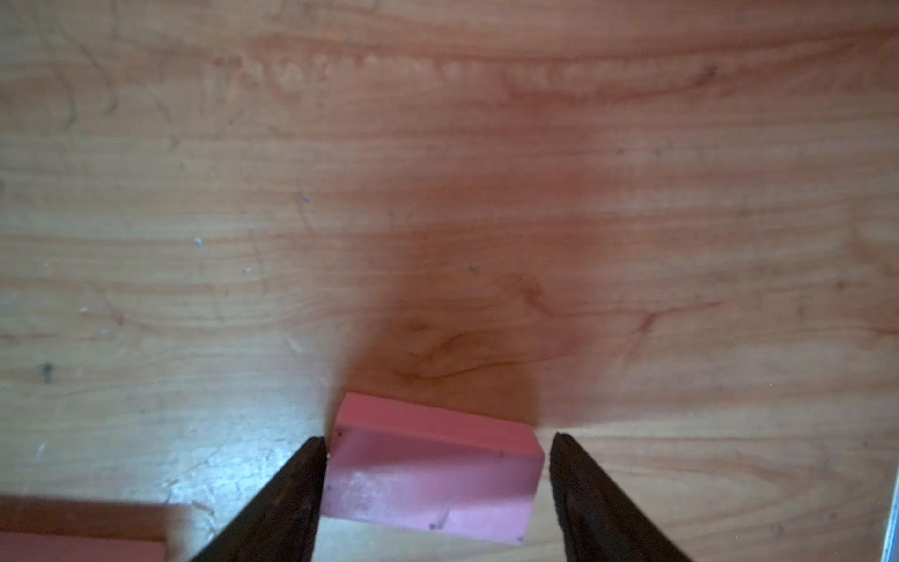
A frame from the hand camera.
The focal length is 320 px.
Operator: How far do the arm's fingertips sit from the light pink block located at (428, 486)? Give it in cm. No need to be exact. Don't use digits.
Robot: one centimetre
